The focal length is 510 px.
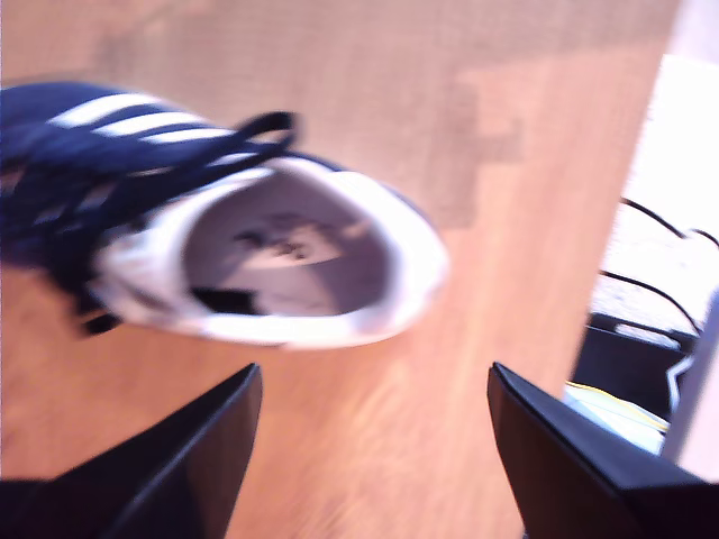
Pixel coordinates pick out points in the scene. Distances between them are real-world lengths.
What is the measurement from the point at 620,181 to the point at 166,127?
0.222 metres

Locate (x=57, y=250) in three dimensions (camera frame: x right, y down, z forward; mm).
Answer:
(-126, -8, 210)

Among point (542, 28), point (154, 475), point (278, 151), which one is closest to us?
point (154, 475)

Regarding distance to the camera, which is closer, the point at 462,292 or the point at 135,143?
the point at 135,143

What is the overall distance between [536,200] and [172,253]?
0.183 meters

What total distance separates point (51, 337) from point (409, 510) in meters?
0.223

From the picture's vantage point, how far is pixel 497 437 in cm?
12.4

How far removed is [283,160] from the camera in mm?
201

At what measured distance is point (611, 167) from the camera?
26.7 centimetres

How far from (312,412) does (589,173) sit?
196mm

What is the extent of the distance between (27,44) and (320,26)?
165mm

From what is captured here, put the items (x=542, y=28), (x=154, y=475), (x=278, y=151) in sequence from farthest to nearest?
1. (x=542, y=28)
2. (x=278, y=151)
3. (x=154, y=475)

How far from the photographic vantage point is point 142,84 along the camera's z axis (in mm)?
281

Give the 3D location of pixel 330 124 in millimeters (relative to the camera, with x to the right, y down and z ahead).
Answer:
(-19, -79, 276)

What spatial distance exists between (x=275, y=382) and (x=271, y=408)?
0.049 feet

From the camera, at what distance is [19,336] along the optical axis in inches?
11.51

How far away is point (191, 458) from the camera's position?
91 millimetres

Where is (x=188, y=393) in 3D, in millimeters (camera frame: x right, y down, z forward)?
(-100, 70, 288)

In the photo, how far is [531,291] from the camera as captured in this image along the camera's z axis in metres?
0.273

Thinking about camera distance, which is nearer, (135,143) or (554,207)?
(135,143)

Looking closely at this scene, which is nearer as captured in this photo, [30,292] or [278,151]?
[278,151]

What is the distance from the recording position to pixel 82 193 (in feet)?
0.681

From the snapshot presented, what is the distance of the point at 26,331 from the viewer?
0.292 metres
